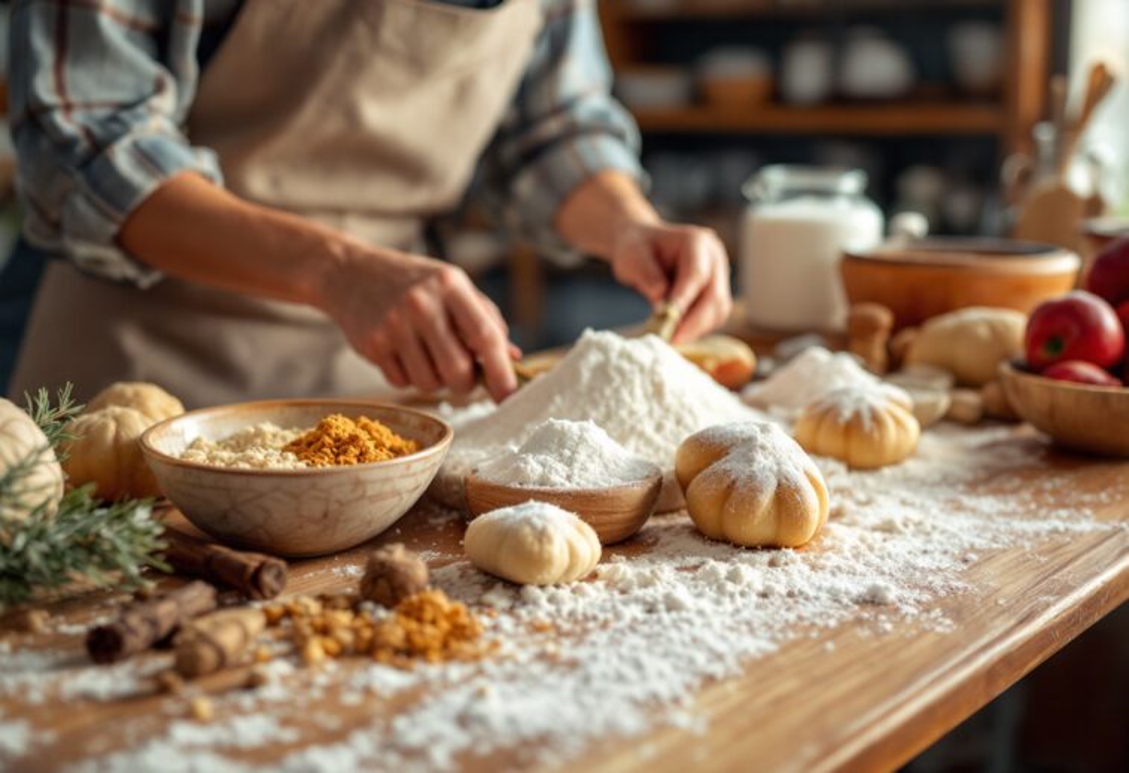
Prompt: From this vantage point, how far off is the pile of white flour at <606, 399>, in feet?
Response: 4.0 ft

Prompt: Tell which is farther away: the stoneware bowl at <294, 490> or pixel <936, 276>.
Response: pixel <936, 276>

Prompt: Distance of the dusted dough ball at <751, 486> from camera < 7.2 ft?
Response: yes

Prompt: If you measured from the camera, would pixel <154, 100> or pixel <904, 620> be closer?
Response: pixel <904, 620>

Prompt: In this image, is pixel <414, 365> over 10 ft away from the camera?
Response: no

